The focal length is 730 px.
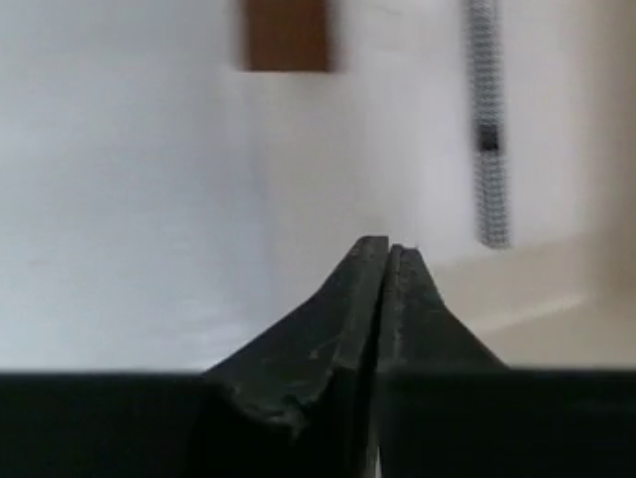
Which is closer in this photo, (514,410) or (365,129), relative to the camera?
(514,410)

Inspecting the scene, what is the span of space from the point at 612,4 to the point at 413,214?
112 millimetres

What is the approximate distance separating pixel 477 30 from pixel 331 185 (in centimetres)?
7.8

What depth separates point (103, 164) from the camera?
0.217 meters

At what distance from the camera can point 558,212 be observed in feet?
0.942

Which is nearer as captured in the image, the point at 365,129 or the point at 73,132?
the point at 73,132

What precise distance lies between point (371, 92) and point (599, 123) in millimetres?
98

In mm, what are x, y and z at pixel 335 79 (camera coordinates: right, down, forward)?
(6, -52, 237)

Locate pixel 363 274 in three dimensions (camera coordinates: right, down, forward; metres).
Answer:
(0.008, 0.006, 0.122)

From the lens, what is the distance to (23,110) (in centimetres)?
20.5

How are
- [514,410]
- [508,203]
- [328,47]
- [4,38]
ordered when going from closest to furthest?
[514,410] → [328,47] → [4,38] → [508,203]

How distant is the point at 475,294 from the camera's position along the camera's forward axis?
0.922 feet

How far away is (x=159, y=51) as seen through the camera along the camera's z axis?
0.704 feet

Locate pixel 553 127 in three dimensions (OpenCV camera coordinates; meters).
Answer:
(0.093, -0.044, 0.277)

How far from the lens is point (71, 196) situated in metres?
0.215

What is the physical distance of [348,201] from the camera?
250 mm

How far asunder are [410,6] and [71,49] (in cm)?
10.8

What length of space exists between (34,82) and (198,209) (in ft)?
0.190

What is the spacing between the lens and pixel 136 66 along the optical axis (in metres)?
0.214

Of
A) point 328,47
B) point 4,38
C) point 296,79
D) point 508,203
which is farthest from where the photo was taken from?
point 508,203

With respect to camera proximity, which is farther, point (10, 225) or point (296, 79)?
point (296, 79)

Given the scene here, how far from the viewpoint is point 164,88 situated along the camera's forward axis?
0.218 m

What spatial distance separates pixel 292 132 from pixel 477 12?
0.082 m
